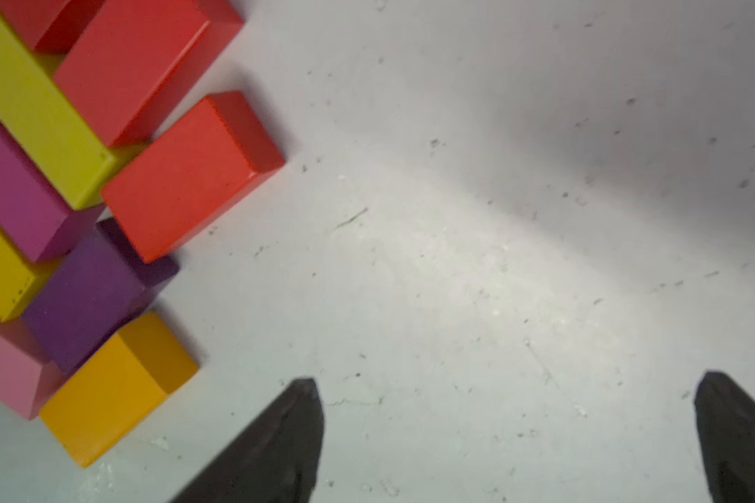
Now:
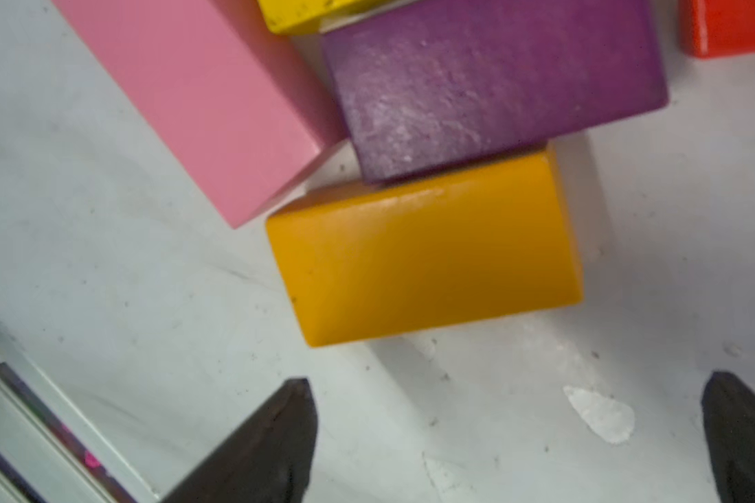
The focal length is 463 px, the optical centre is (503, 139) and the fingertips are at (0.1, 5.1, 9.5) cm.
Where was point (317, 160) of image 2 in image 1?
[43, 372]
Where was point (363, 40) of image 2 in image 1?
[35, 311]
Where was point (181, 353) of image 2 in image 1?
[65, 498]
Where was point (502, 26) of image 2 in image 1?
[74, 283]
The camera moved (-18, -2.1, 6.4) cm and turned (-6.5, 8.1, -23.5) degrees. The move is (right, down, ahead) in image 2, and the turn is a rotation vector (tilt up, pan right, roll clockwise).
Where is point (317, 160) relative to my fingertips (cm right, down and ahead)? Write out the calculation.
Same point in image 1: (43, 372)
Lens distortion: small
Without the rotation = (43, 372) rotated by (6.5, -8.1, 23.5) degrees = (-149, 104)
Parallax in x = -149 - 317 = -466 px
Pixels from centre = -149 - 503 = -652 px
Depth = (focal length · move right - pixels from centre · move ahead) / parallax = (463 · (-18) - (-652) · 6.4) / (-466) = (-8334 - (-4172.8)) / (-466) = -4161.2 / (-466) = 8.9 cm
Right of the camera = (x - centre x) · depth / focal length = (317 - 503) · 8.9 / 463 = -3.6 cm
Down from the camera = (y - centre y) · depth / focal length = (160 - 139) · 8.9 / 463 = 0.4 cm
Offset = (right, down, depth) - fingertips = (-3.6, 0.4, 8.9) - (0.1, 5.1, 9.5) = (-3.7, -4.7, -0.6) cm
Would the fingertips close on that exact spot? no
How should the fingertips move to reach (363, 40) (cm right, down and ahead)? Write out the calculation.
Same point in image 1: (35, 311)
Lens distortion: small
Without the rotation = (35, 311) rotated by (6.5, -8.1, 23.5) degrees = (-138, 34)
Parallax in x = -138 - 363 = -501 px
Pixels from centre = -138 - 503 = -641 px
Depth = (focal length · move right - pixels from centre · move ahead) / parallax = (463 · (-18) - (-641) · 6.4) / (-501) = (-8334 - (-4102.4)) / (-501) = -4231.6 / (-501) = 8.4 cm
Right of the camera = (x - centre x) · depth / focal length = (363 - 503) · 8.4 / 463 = -2.5 cm
Down from the camera = (y - centre y) · depth / focal length = (40 - 139) · 8.4 / 463 = -1.8 cm
Offset = (right, down, depth) - fingertips = (-2.5, -1.8, 8.4) - (0.1, 5.1, 9.5) = (-2.6, -6.9, -1.1) cm
Would the fingertips close on that exact spot? no
